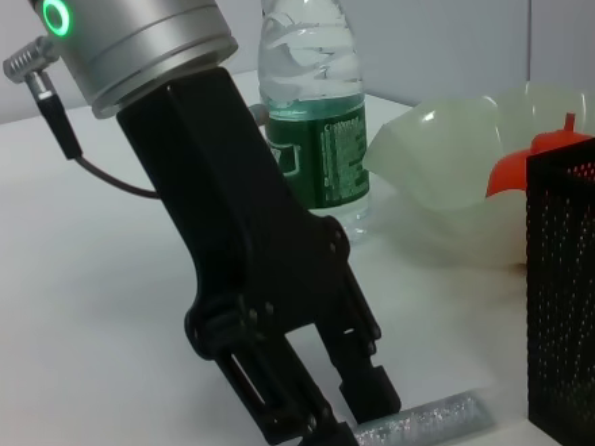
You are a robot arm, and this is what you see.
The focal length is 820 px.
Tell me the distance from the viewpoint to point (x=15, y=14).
0.805 m
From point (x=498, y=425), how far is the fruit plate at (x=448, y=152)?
0.249 m
